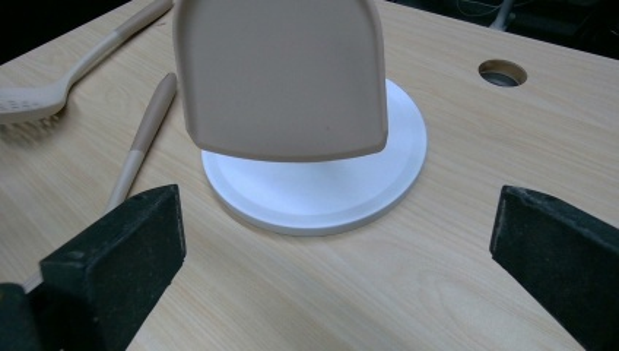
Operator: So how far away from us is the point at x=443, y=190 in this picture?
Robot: around 26.3 centimetres
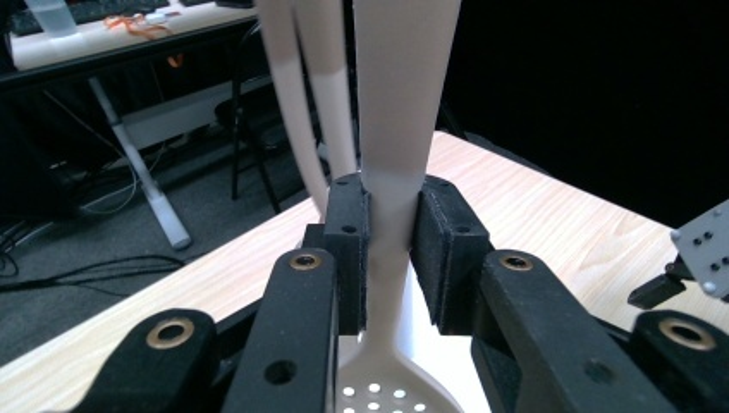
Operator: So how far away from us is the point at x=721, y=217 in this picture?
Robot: around 24.1 centimetres
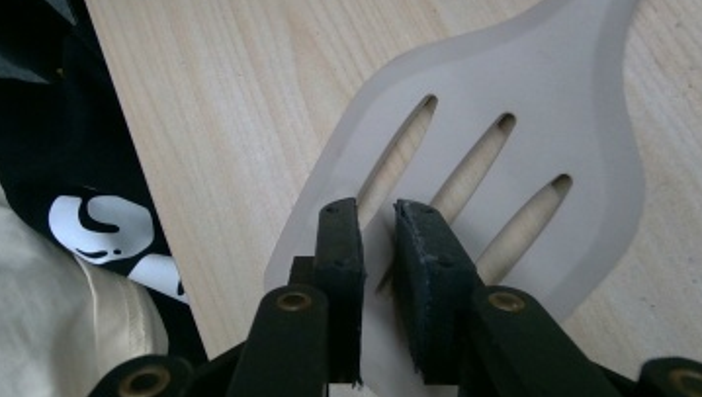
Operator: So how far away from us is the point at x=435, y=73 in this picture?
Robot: around 11.7 centimetres
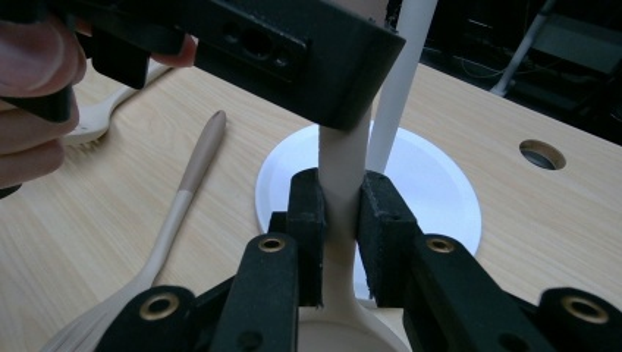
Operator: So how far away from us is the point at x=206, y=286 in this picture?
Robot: around 24.3 centimetres
